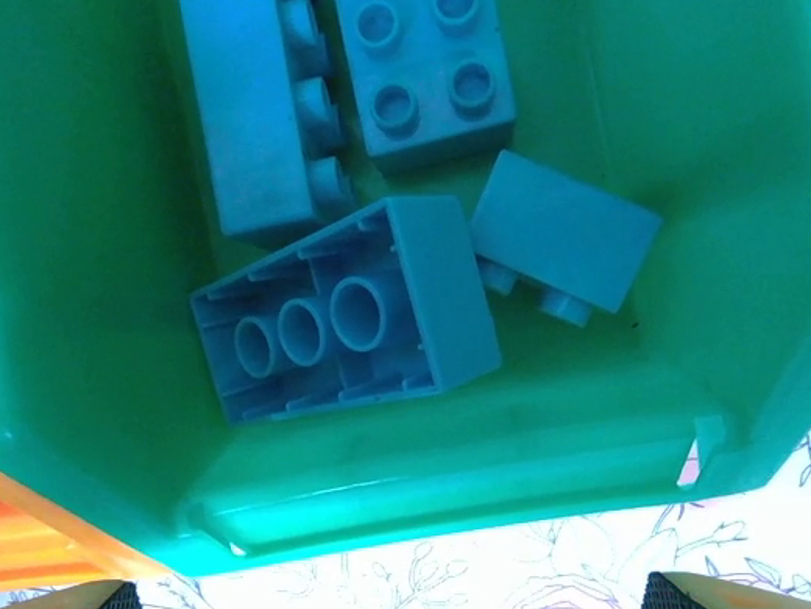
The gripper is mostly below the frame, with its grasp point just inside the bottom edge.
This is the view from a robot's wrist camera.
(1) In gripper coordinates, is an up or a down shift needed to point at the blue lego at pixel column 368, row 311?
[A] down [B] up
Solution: [B]
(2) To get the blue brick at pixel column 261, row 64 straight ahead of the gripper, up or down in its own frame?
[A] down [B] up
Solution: [B]
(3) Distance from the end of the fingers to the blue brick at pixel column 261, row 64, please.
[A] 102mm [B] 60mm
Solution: [A]
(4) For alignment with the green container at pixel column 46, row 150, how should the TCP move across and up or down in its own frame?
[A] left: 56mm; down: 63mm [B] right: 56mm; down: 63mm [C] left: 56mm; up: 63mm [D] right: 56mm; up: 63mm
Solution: [C]
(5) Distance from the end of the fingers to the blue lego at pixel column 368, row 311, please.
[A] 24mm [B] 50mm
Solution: [B]
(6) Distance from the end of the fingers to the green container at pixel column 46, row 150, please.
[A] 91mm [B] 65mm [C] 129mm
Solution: [A]
